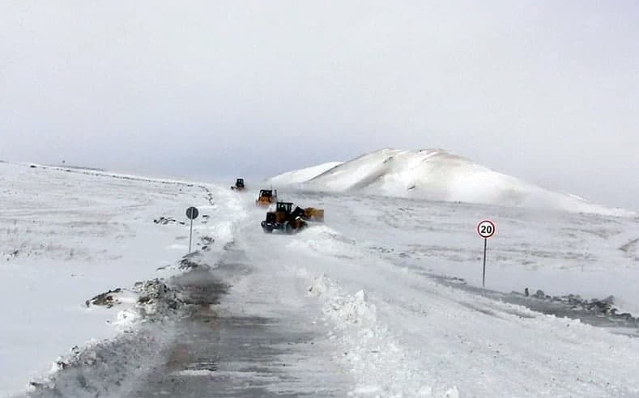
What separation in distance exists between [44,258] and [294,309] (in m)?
9.91

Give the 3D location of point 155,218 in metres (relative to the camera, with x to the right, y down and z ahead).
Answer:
(-11.29, 1.36, 42.30)

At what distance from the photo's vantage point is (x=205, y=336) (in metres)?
11.1

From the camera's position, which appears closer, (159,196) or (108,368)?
(108,368)

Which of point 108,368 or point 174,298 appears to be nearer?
point 108,368

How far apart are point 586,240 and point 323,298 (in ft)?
133

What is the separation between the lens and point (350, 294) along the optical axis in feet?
50.6

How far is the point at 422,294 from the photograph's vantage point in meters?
18.4

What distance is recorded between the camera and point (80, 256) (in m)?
22.2

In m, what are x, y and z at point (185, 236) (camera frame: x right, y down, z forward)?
(-7.28, 2.04, 33.33)

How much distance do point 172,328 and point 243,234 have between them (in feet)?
83.7

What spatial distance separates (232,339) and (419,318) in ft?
14.5

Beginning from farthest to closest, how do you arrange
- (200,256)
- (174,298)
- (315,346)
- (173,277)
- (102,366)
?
(200,256)
(173,277)
(174,298)
(315,346)
(102,366)

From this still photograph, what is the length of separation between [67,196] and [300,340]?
54.0 m

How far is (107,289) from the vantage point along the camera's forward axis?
15217 mm

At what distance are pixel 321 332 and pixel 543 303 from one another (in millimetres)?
10650

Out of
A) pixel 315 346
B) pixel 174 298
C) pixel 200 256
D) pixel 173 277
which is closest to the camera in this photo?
pixel 315 346

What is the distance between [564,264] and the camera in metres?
33.7

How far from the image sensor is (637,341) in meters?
12.2

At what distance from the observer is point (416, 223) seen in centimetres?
5700

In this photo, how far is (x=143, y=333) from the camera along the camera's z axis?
10.5m

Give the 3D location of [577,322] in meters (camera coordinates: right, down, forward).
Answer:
(6.11, 2.92, 14.50)

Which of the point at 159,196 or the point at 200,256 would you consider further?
the point at 159,196
